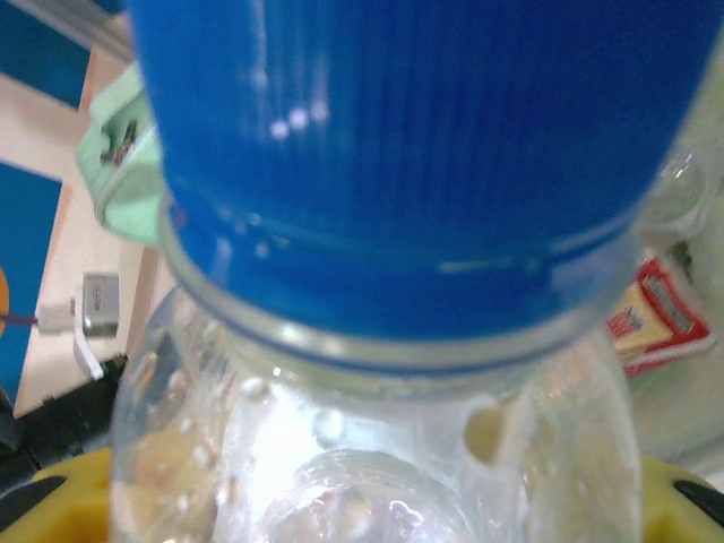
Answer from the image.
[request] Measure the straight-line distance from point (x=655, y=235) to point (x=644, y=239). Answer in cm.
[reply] 0.6 centimetres
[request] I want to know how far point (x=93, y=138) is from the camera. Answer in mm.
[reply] 412 millimetres
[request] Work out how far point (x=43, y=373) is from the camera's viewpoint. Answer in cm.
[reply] 61.8 centimetres
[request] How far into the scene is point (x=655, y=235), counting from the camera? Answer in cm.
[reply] 25.2 centimetres
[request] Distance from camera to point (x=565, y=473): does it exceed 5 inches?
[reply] nope
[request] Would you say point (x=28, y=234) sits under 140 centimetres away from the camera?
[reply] yep
